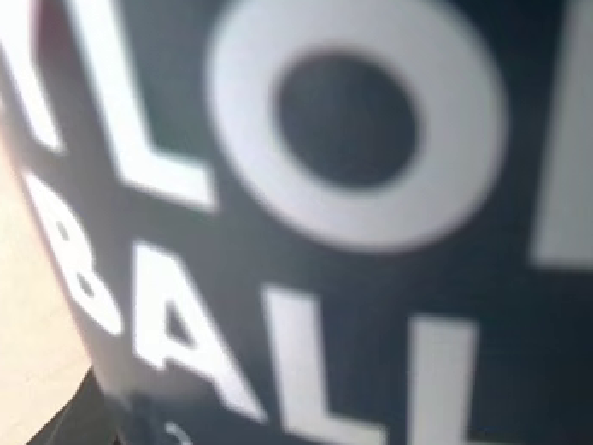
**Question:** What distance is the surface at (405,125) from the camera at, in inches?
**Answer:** Looks like 1.4 inches.

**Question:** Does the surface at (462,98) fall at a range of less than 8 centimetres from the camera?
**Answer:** Yes.

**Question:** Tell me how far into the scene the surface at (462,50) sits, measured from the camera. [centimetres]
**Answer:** Around 3.3 centimetres.

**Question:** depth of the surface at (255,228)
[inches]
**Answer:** It's 1.7 inches away.

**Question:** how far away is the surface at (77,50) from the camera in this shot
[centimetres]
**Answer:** Approximately 4.3 centimetres.

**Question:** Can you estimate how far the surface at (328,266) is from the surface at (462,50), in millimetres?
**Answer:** My estimate is 15 millimetres.

